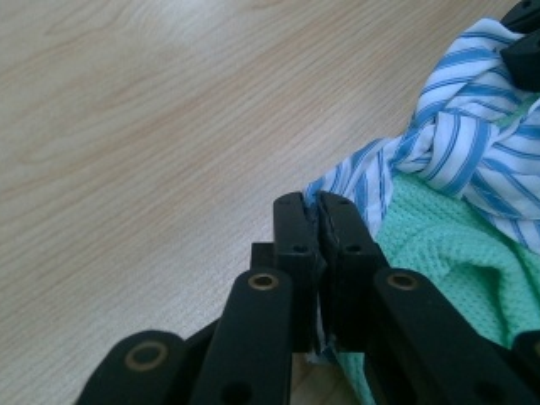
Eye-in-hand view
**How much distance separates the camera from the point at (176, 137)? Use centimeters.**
Maybe 14.2 cm.

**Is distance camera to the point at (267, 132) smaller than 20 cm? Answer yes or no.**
Yes

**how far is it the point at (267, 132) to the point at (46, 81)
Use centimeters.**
It comes to 9.3 cm.

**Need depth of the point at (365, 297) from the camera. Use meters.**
It's 0.076 m away.

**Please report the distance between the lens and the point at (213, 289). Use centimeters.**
The camera is 12.2 cm from the point at (213, 289).

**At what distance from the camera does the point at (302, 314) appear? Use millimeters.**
The camera is 79 mm from the point at (302, 314).

